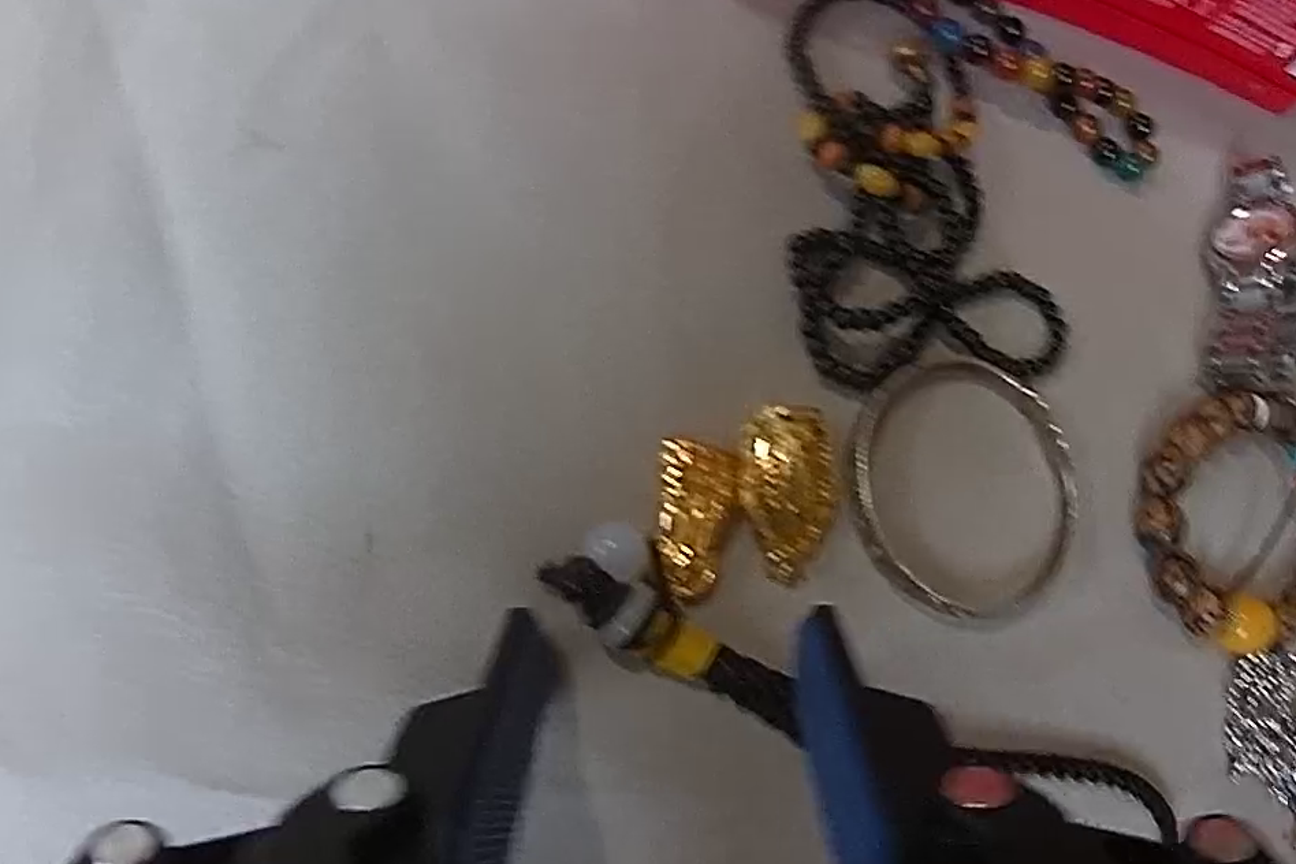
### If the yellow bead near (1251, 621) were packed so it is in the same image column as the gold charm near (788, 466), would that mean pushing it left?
Yes.

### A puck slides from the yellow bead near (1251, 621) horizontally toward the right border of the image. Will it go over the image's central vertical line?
No.

